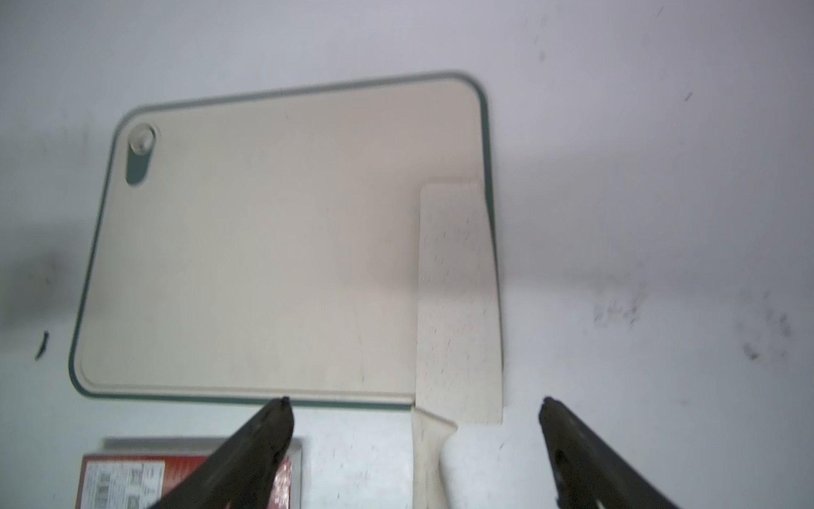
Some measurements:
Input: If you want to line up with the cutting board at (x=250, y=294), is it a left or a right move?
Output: Left
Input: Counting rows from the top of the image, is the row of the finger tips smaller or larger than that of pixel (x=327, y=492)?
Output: Smaller
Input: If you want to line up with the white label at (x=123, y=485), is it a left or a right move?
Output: Left
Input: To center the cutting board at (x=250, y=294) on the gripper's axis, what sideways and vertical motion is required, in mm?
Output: 144 millimeters to the left / 59 millimeters down
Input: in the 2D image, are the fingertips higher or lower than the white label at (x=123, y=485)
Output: Higher
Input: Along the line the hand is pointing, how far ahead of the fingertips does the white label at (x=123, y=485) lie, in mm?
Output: 66 millimeters
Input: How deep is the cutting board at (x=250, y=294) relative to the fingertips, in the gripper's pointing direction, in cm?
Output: 15.3 centimeters
